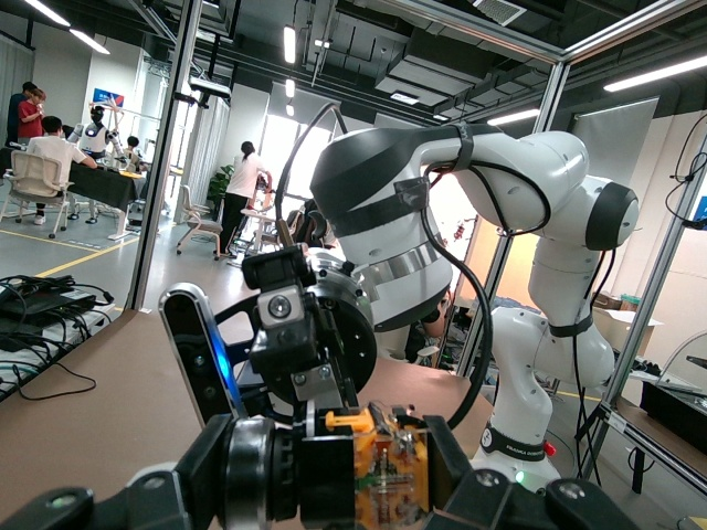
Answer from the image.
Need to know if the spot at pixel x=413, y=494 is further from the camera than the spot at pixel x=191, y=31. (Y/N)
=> N
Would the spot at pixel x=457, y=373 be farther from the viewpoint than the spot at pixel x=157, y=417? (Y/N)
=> Y
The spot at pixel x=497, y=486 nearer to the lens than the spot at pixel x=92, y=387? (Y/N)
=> Y
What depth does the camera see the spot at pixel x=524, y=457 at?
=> That's 0.882 m.
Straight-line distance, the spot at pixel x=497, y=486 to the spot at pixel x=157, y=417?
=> Close to 0.931 m.
